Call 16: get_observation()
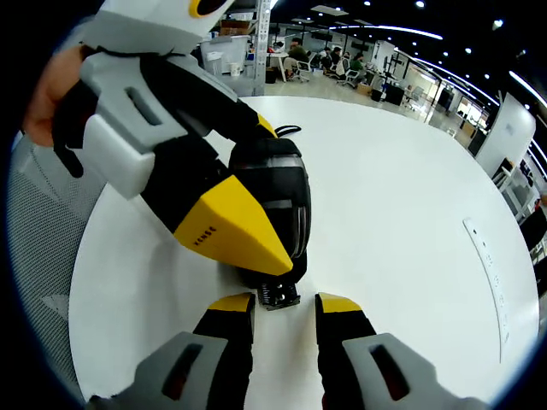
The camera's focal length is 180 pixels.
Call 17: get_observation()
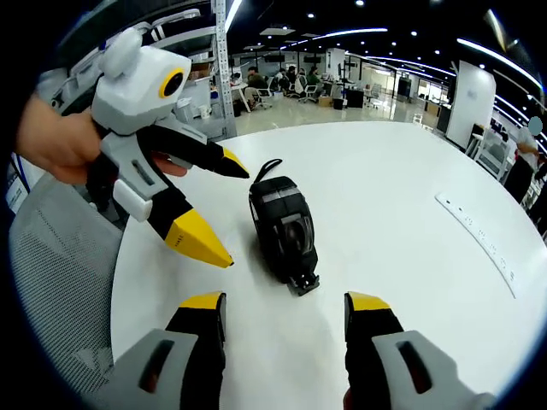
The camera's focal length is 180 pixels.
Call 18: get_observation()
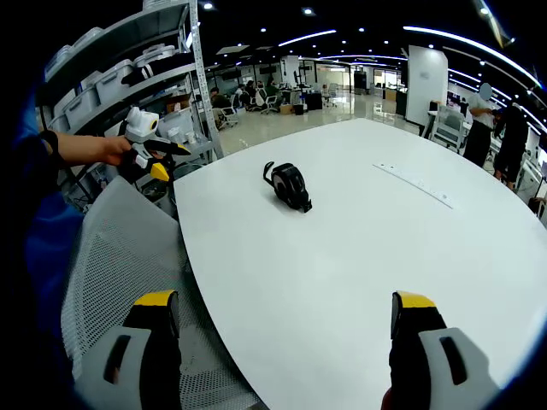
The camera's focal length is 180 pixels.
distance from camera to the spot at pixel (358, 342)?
17.8 cm
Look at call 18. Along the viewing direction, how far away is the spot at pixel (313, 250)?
31.0 cm
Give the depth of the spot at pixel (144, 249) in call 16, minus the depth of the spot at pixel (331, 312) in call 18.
-8.5 cm
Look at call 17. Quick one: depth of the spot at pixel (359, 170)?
32.9 cm
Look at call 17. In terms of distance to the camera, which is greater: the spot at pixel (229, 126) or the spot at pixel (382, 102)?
the spot at pixel (382, 102)
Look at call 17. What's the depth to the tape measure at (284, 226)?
14.7 cm
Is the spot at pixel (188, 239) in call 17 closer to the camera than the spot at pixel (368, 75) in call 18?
yes
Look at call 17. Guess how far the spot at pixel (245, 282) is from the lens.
18.0 cm
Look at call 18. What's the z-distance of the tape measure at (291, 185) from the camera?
37.1 cm
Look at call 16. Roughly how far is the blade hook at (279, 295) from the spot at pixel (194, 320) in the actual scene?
6.9 cm
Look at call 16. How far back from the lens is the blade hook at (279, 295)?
11.2 cm
